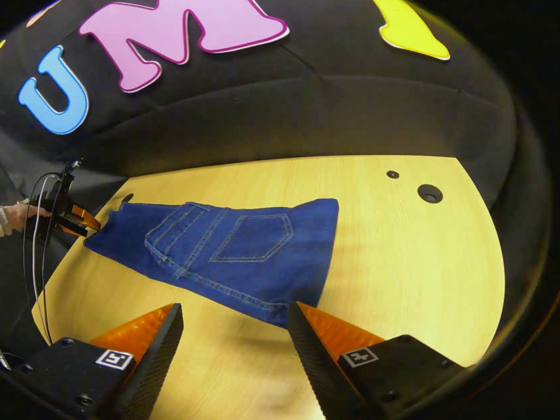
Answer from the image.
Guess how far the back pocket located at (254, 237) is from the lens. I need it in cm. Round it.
34 cm
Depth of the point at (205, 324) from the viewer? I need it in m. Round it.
0.26 m
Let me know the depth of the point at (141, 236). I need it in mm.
441 mm
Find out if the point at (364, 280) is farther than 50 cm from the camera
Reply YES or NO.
NO
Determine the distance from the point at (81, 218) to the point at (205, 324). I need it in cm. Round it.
50 cm
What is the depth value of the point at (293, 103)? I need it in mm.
380 mm
